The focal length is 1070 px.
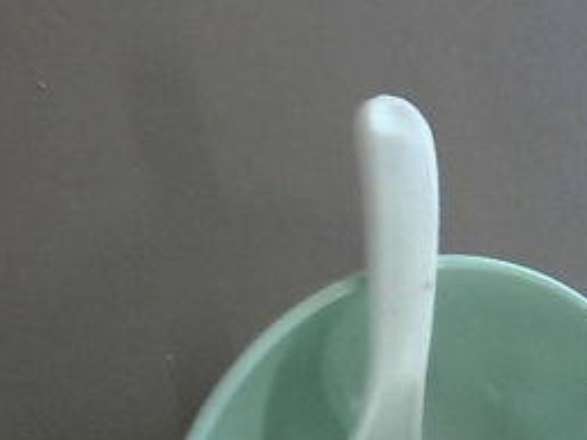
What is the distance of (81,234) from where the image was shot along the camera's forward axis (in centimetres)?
27.2

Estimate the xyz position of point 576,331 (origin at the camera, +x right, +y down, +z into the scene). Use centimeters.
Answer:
(6.9, 2.7, 25.4)

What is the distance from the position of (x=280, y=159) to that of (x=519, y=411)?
0.305 ft

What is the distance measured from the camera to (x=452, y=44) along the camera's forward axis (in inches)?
12.45

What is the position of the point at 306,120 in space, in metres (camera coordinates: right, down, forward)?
(0.004, -0.027, 0.296)

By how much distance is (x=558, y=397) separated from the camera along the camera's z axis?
0.269 meters

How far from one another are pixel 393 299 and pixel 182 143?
0.078 meters

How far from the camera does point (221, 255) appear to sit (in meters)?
0.282

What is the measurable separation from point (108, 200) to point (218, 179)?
2.9cm

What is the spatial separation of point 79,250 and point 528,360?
0.115 meters

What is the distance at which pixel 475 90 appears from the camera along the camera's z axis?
0.316 meters

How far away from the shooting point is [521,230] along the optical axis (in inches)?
12.32

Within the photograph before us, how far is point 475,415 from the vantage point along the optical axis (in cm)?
28.0

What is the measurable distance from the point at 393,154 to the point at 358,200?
71mm

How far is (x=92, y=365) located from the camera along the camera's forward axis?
0.267 m

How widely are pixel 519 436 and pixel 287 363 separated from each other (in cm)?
7.5

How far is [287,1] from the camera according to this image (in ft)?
0.986

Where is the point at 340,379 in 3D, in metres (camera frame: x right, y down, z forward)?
(0.012, 0.040, 0.266)
